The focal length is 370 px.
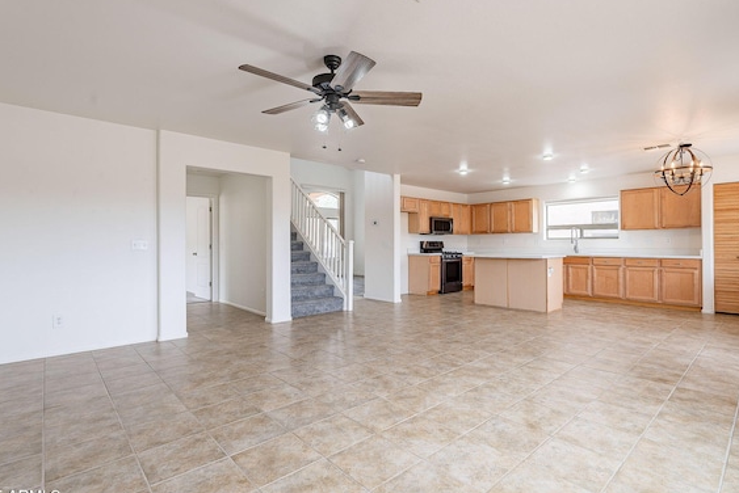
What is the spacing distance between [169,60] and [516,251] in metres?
8.15

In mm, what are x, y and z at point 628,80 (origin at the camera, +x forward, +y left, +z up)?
(3017, -2173, 1394)

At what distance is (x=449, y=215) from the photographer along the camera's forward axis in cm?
913

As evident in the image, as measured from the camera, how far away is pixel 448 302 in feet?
24.0

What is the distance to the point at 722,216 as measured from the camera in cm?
568

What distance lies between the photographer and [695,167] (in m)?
4.57

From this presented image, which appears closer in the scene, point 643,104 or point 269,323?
point 643,104

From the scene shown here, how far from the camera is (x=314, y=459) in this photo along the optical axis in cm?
207

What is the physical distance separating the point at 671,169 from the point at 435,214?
15.3 feet

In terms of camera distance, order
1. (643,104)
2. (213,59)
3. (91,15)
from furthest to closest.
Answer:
(643,104)
(213,59)
(91,15)

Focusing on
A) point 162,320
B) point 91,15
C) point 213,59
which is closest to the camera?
point 91,15

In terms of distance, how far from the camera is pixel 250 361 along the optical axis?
3.81 meters

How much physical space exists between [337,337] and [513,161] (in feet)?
13.2

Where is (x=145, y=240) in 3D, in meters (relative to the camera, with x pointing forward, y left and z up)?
(4.64, 2.70, 0.07)

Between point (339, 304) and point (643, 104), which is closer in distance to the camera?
point (643, 104)

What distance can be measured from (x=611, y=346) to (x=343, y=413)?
10.7 feet

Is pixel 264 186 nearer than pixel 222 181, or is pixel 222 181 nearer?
pixel 264 186

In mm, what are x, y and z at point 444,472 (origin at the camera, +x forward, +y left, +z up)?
(1925, -390, -1167)

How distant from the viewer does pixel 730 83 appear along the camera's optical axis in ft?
9.88

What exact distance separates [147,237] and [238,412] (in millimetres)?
2946

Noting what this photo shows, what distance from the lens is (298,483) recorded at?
74.0 inches

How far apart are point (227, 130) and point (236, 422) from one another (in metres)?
3.40

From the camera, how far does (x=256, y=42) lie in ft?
8.38
